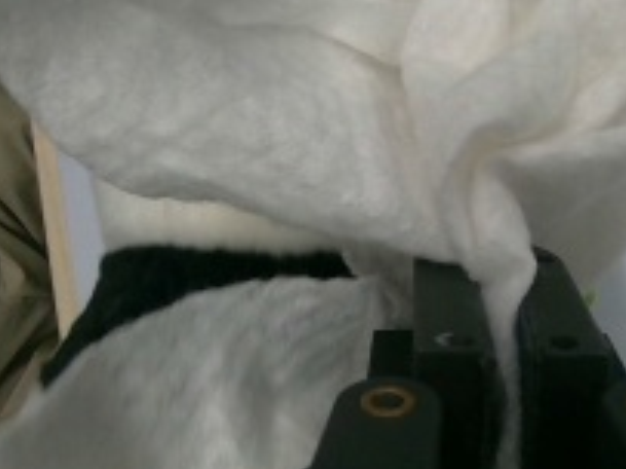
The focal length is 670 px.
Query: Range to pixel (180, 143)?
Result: About 11.7 centimetres
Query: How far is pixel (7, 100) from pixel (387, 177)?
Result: About 32.1 centimetres
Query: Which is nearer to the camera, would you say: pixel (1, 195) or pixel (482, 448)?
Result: Pixel (482, 448)
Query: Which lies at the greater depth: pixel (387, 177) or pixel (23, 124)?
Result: Pixel (23, 124)
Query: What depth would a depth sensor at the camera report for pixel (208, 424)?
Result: About 13.4 centimetres
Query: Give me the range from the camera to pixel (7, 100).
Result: About 37.2 centimetres
